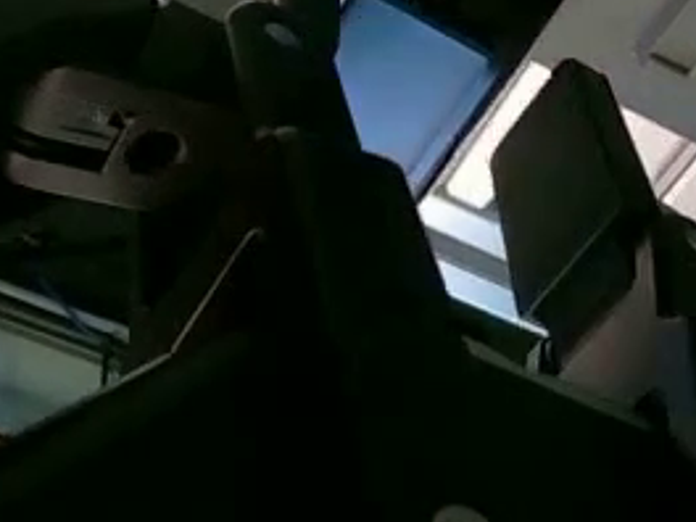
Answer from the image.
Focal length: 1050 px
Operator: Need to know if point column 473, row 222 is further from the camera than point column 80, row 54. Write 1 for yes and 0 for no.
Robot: 1
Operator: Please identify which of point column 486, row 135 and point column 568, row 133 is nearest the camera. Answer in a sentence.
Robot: From the camera's viewpoint, the closer of point column 486, row 135 and point column 568, row 133 is point column 568, row 133.
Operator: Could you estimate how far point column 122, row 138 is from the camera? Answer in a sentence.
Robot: The range from the camera to point column 122, row 138 is 10 centimetres.
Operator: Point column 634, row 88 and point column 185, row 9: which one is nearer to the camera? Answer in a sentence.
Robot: Of point column 634, row 88 and point column 185, row 9, the camera is closer to point column 185, row 9.
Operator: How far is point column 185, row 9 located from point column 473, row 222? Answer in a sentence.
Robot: Going straight from point column 185, row 9 to point column 473, row 222 covers 24 centimetres.
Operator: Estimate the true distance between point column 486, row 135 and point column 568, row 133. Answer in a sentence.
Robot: Point column 486, row 135 and point column 568, row 133 sit about 18 centimetres from each other.
